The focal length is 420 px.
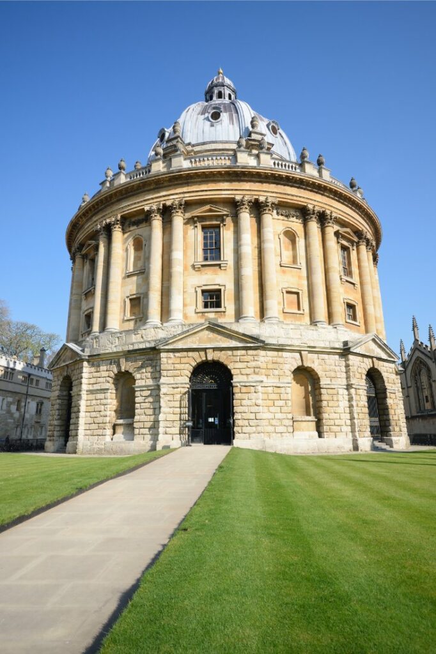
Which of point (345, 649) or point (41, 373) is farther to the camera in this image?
point (41, 373)

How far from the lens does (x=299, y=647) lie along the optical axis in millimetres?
3055

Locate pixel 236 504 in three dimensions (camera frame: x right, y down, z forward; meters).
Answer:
(0.34, 3.20, 7.56)

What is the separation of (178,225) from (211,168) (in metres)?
4.47

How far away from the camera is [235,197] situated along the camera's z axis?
2939 centimetres

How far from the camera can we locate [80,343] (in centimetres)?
3272

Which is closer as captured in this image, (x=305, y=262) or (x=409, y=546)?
(x=409, y=546)

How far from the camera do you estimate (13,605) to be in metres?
3.96

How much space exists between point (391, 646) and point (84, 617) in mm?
2532

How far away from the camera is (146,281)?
29.7m

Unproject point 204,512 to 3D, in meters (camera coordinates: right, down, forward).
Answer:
(-0.23, 3.08, 6.97)

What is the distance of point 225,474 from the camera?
11445 millimetres

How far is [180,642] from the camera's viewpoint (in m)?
3.13

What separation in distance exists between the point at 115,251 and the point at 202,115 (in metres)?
21.4

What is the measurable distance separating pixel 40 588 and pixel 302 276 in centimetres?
2742

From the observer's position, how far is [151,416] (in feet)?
83.7

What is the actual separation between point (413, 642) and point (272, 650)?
3.55 ft

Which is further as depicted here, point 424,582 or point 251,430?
point 251,430

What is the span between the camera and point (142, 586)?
4.05 m

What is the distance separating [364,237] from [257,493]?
30.4 meters

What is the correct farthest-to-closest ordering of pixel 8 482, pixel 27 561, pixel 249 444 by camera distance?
pixel 249 444
pixel 8 482
pixel 27 561

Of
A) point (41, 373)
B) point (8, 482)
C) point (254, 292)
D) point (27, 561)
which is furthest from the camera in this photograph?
point (41, 373)

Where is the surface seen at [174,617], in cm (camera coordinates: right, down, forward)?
(-36, 241, 348)
